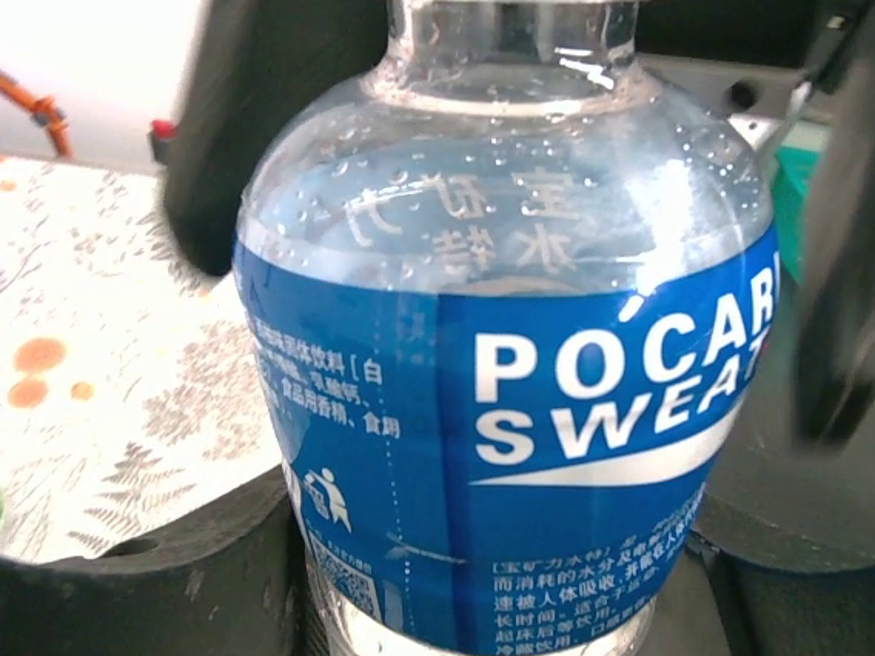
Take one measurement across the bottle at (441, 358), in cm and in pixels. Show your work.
Physical span ≈ 5.5 cm
Opposite edges: (258, 358), (757, 358)
Span in pixels = 757 − 258 = 499 px
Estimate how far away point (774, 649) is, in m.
0.062
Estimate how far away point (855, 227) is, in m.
0.072
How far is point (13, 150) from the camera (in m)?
0.650
